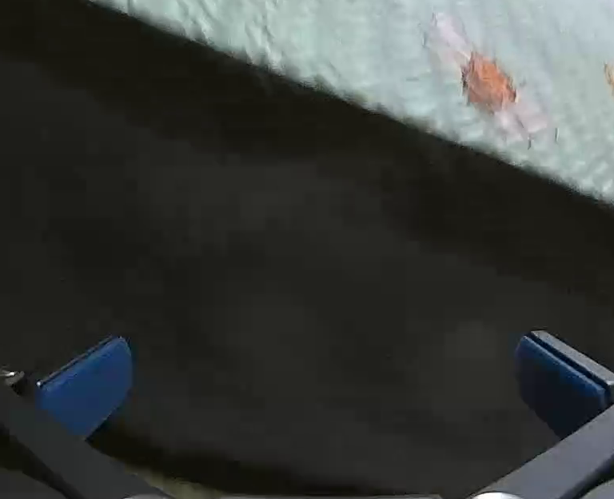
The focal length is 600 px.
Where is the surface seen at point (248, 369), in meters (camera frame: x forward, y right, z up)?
(0.207, -0.021, -0.042)

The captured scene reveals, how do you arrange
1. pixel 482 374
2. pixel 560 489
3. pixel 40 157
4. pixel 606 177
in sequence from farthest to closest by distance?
pixel 606 177 → pixel 482 374 → pixel 40 157 → pixel 560 489

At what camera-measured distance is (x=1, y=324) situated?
0.165 meters

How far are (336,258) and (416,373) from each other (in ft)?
0.194

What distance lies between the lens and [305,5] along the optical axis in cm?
36.5

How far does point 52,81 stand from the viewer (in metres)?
0.211

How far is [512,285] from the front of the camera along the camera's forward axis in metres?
0.302

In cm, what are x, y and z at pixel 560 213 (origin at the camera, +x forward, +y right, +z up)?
(34.9, 15.8, 2.0)

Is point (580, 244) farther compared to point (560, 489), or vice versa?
point (580, 244)

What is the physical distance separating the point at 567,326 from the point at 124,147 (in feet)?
0.820

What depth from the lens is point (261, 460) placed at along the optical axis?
0.191 metres

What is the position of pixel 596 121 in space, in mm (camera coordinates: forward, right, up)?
(541, 292, 125)

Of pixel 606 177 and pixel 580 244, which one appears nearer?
pixel 580 244

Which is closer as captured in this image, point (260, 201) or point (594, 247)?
point (260, 201)

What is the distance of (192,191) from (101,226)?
0.041 meters

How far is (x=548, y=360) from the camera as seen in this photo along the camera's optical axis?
121mm

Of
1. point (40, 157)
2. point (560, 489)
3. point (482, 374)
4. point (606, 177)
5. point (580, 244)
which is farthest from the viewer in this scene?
point (606, 177)

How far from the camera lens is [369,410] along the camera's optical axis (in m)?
0.225

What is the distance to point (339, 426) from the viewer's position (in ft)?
0.702

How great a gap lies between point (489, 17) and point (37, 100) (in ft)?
1.523

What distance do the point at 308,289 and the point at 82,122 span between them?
10.9 cm

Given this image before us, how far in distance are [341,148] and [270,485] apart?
15.8cm

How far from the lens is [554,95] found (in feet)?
1.676
